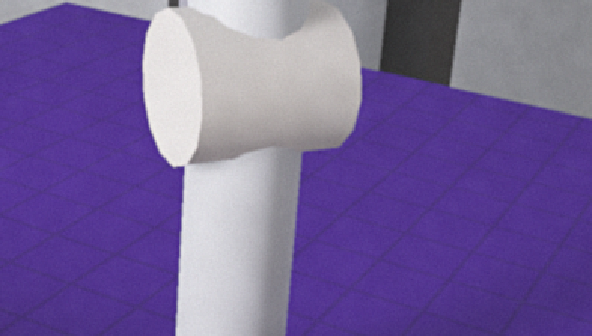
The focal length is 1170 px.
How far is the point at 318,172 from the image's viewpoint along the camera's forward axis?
34.07 inches

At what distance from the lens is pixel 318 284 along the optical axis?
709 millimetres

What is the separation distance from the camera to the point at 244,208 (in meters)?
0.48

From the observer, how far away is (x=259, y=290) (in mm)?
497

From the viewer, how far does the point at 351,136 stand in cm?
93.8

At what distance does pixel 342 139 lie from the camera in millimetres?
487

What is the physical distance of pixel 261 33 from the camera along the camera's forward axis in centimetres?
45.4
